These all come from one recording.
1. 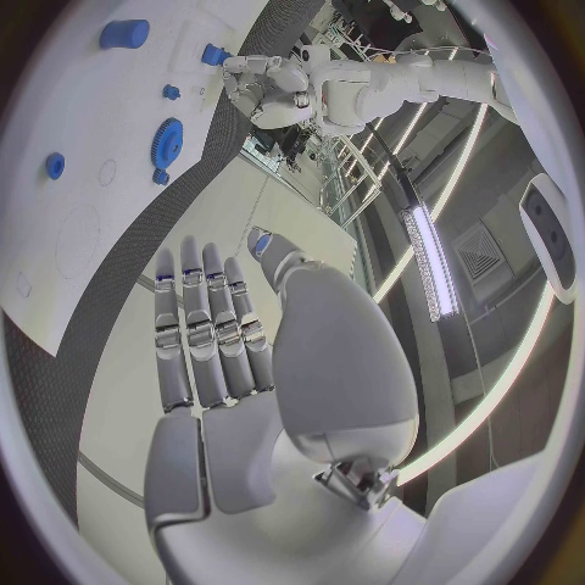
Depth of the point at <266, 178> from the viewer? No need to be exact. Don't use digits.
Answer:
One thousand one hundred forty-three millimetres
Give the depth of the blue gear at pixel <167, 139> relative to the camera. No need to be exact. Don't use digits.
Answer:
One hundred thirty-six millimetres
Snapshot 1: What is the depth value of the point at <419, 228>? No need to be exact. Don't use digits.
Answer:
Five hundred twenty-three millimetres
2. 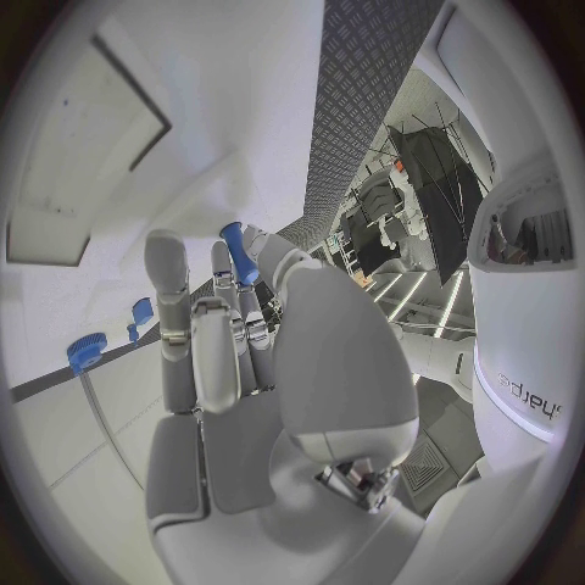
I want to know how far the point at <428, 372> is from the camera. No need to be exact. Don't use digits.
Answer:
Three hundred ten millimetres
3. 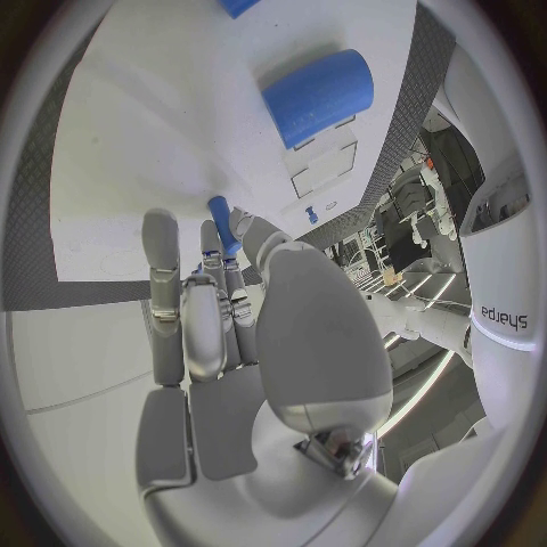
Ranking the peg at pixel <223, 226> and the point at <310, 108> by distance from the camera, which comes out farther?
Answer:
The peg at pixel <223, 226>
